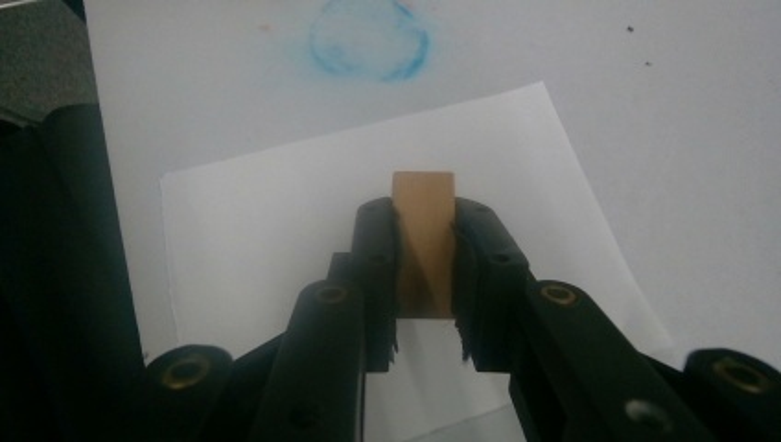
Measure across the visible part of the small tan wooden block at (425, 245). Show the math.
Real size ≈ 3.7 cm
Edge pixels: (423, 171), (427, 316)
Apparent size = √((427 - 423)² + (316 - 171)²) = 145 px
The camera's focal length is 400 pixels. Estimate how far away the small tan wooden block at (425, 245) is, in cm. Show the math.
Distance = focal length · real size / apparent size = 400 · 3.7 / 145 = 10.2 cm
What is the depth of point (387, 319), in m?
0.079
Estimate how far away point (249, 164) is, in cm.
14.4
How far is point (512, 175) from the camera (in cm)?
14.8
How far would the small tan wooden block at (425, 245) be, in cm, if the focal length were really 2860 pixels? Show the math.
Distance = focal length · real size / apparent size = 2860 · 3.7 / 145 = 73.0 cm
